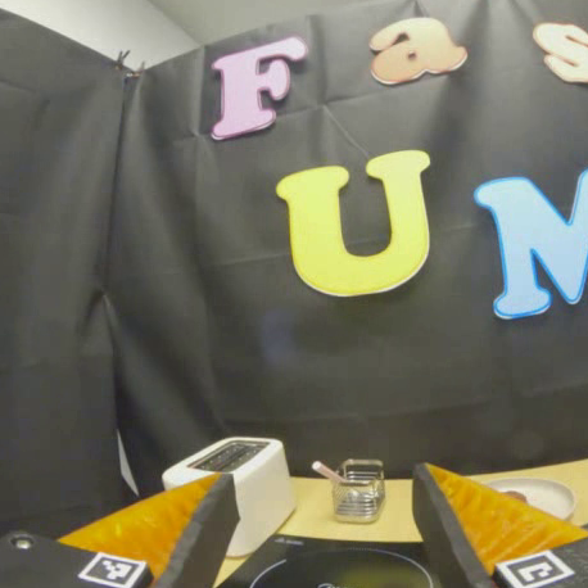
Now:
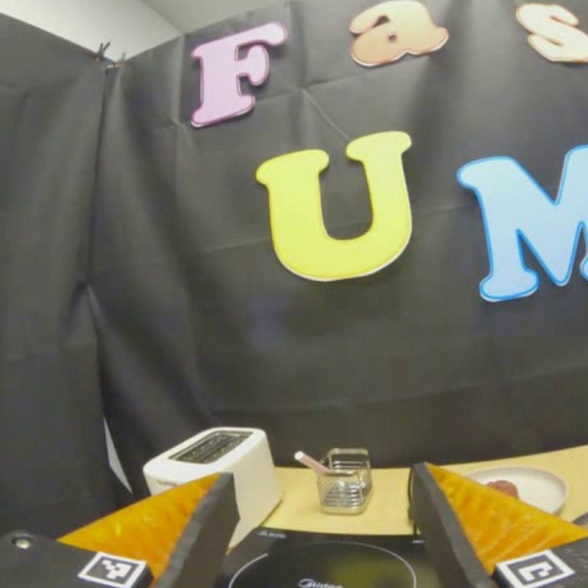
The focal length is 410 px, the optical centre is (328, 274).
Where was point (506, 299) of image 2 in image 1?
[519, 317]
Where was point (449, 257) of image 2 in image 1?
[465, 275]
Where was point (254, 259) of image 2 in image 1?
[273, 273]
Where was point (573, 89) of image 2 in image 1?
[587, 109]
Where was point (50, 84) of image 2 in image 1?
[70, 90]
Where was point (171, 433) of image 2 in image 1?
[185, 441]
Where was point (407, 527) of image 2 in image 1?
[417, 533]
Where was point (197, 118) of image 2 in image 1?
[217, 131]
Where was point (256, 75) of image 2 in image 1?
[277, 90]
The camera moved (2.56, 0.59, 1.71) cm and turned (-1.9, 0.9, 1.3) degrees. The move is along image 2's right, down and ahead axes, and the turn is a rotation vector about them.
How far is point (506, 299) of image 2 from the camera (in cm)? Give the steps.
In image 1: (519, 317)
Lens distortion: too large to triangulate
Depth ≈ 75.7 cm
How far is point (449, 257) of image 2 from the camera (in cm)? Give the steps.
In image 1: (465, 275)
Lens distortion: small
Corrected for the turn = (465, 275) rotated by (1.9, -0.9, -1.3) degrees = (458, 258)
Disparity in x = 458 - 449 = 9 px, too small to triangulate
Depth ≈ 78.9 cm
